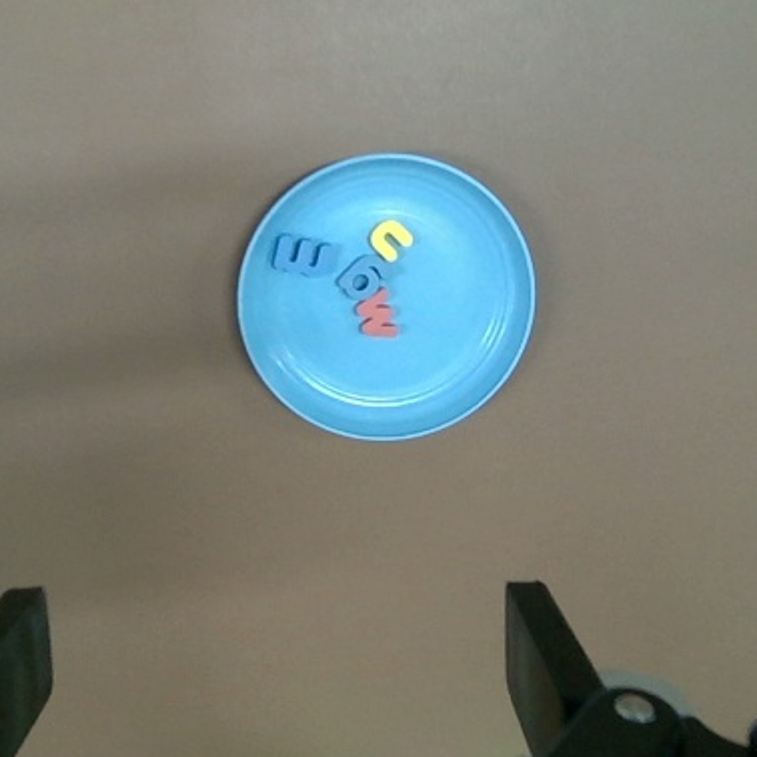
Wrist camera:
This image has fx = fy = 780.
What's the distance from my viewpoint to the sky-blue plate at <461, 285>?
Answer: 53.4 centimetres
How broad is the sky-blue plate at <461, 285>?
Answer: 19.8 centimetres
